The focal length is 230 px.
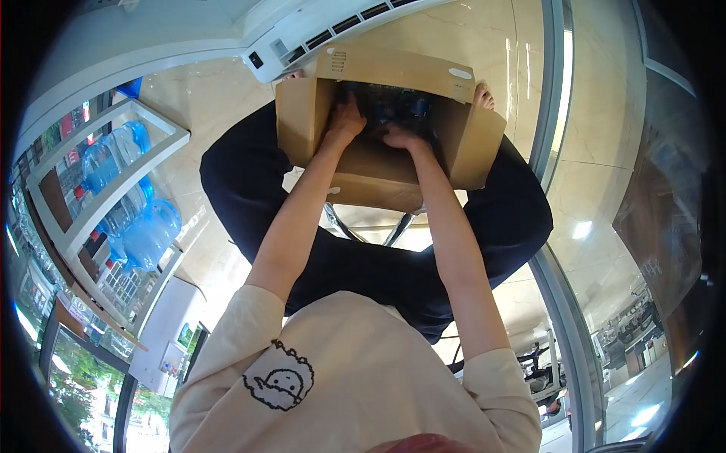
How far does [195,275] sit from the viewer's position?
1.350 m

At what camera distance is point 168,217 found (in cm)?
92.8

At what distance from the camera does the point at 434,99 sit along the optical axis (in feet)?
1.700

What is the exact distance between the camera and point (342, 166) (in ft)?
1.411

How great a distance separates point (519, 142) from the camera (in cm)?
63.8

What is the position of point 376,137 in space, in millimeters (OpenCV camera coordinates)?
(35, -213, 526)

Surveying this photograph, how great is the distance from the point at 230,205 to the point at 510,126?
2.754 ft

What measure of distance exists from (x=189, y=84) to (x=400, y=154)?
0.823 meters

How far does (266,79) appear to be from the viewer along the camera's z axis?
0.317 m

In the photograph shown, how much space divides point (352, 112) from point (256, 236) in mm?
306

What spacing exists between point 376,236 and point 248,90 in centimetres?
75.8

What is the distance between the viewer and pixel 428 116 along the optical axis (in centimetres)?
55.3

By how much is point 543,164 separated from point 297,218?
16.91 inches

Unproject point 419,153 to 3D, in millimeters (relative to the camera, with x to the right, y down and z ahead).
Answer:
(105, -131, 396)

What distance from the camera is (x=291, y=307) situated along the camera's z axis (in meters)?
0.441

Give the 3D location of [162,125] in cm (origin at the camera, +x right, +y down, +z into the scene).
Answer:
(-83.1, -42.2, 62.6)

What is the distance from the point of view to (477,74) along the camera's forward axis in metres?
0.522
